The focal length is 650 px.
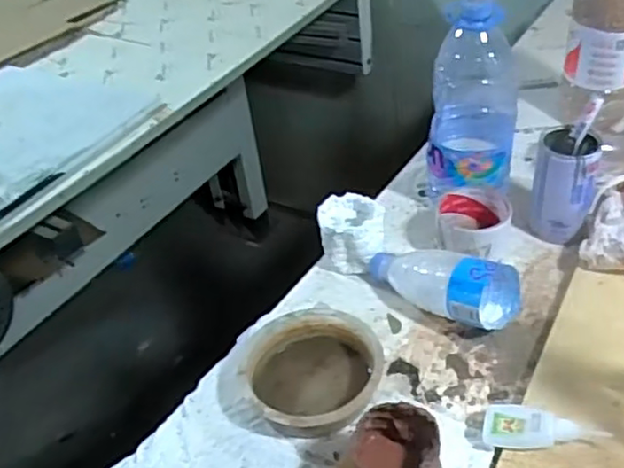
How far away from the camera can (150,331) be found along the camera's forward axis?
209.3cm

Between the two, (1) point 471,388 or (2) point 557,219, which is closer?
(1) point 471,388

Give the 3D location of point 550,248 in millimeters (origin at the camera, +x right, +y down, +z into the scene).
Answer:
(270, 17, 719)

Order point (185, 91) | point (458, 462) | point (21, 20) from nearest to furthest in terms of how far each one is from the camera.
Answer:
point (458, 462) → point (185, 91) → point (21, 20)

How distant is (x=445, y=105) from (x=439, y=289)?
0.729 feet

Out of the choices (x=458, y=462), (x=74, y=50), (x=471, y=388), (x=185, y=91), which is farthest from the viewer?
(x=74, y=50)

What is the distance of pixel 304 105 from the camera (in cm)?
188.4

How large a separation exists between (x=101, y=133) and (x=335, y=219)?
467 millimetres

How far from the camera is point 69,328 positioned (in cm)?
198.0

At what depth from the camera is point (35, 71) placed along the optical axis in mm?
1164

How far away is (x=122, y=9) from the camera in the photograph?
1.39m

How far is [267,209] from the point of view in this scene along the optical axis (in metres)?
2.11

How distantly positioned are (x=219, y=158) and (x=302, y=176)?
295 millimetres

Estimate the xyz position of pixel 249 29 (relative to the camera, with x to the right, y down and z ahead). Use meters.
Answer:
(-0.117, -0.384, 1.230)

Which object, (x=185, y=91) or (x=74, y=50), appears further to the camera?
(x=74, y=50)

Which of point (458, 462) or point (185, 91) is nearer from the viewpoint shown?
point (458, 462)

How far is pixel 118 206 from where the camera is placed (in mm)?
1531

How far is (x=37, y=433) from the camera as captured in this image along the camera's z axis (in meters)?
1.79

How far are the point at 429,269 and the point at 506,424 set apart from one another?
169 millimetres

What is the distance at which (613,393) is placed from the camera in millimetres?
546

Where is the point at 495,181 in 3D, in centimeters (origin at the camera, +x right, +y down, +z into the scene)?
(21.3, -6.1, 74.1)

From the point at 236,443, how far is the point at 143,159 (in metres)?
1.04

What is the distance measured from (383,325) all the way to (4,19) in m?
1.15
